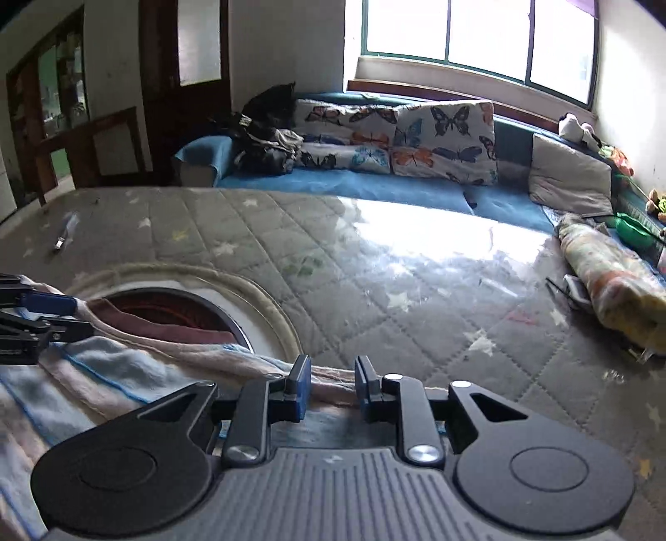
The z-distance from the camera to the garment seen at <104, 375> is 16 centimeters.
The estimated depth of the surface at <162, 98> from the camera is 199 centimeters.
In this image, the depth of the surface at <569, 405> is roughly 16 centimeters.
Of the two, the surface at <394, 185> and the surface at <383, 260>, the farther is the surface at <394, 185>.
